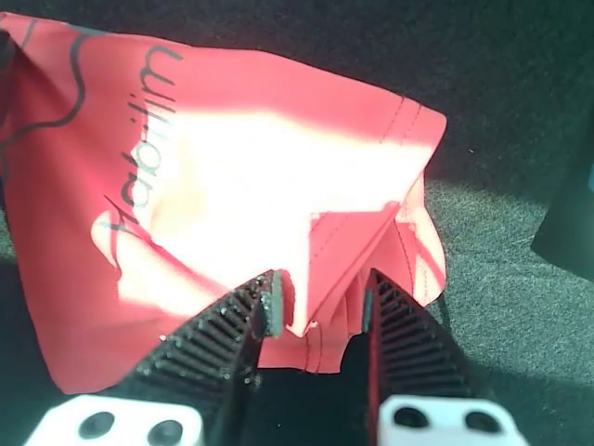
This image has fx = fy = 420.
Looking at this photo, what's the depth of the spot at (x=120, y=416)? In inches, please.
I'd say 3.0 in.
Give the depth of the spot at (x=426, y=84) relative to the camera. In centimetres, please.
17.3 cm, roughly.
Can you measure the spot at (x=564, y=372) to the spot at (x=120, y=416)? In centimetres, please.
roughly 23.1 cm
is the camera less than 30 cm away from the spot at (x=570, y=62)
yes
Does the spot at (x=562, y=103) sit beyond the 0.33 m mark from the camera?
no
